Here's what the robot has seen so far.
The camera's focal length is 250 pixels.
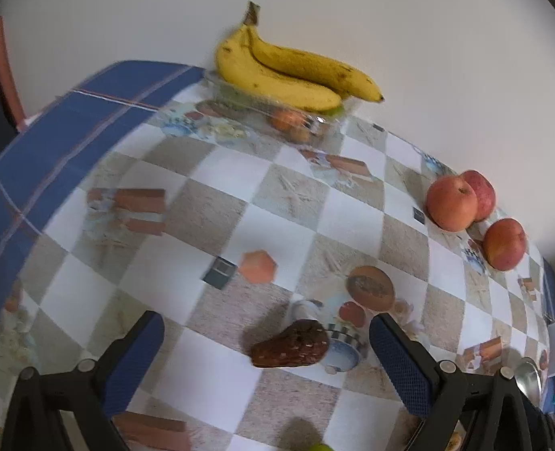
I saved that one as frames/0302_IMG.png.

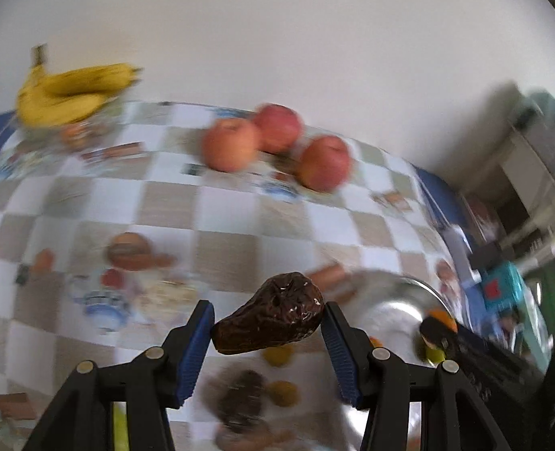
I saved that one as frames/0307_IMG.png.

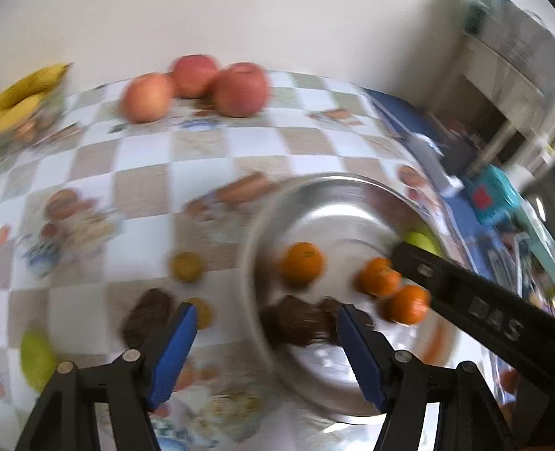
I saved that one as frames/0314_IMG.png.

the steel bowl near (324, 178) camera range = 236 millimeters
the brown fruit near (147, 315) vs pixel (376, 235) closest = the brown fruit near (147, 315)
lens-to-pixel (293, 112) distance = 347 millimeters
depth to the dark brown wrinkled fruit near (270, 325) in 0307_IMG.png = 101 millimeters
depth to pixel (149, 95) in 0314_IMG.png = 241 millimeters
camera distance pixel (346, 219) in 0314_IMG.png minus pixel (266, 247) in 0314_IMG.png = 52 millimeters
